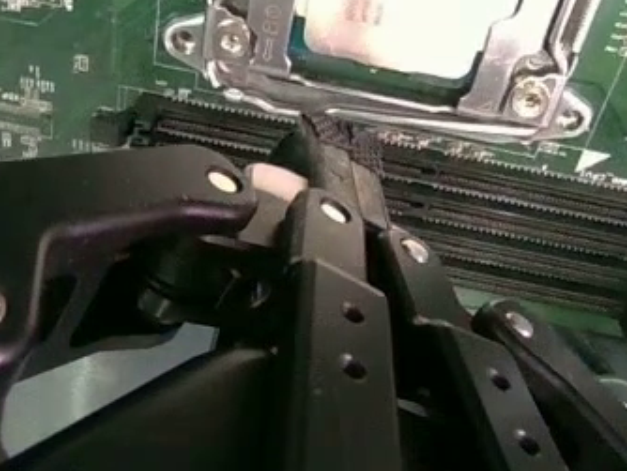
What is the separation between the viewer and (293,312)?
0.294ft

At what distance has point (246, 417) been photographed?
0.259 feet

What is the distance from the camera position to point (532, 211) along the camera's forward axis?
0.631 feet

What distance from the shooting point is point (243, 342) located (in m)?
0.104

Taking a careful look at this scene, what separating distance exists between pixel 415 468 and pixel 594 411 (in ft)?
0.117

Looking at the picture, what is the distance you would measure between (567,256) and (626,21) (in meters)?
0.063

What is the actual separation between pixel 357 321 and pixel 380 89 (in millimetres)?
95

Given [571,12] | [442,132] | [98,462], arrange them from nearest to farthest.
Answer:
1. [98,462]
2. [571,12]
3. [442,132]

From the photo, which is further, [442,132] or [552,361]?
[442,132]

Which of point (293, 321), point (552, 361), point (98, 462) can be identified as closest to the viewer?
point (98, 462)

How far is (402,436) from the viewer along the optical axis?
89mm

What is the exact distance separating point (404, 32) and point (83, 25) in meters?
0.077

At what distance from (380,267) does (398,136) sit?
0.073 meters

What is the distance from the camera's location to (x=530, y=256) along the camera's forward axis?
0.201 meters

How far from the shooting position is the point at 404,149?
187 mm

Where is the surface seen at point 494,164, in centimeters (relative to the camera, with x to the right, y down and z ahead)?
(4.5, -1.8, 18.8)

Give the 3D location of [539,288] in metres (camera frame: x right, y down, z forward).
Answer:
(0.061, 0.014, 0.206)

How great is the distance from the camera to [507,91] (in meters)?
0.171

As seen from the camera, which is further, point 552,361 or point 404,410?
point 552,361

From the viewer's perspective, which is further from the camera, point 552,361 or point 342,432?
point 552,361

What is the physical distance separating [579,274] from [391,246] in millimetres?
99

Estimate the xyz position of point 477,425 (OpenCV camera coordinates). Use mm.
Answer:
(18, 21, 86)

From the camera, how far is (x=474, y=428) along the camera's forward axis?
0.283 feet
